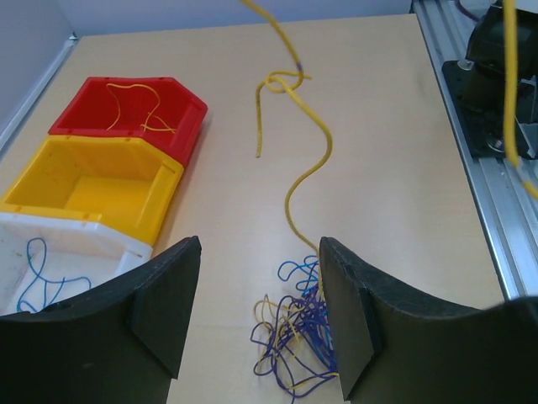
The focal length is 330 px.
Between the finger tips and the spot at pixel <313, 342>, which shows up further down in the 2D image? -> The spot at pixel <313, 342>.
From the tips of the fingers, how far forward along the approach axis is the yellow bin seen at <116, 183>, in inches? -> Around 9.4 inches.
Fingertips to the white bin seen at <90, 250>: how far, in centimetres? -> Around 31.9 centimetres.
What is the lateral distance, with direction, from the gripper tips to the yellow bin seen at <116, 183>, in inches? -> 8.4 inches to the left.
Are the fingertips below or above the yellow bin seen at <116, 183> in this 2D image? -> Below.
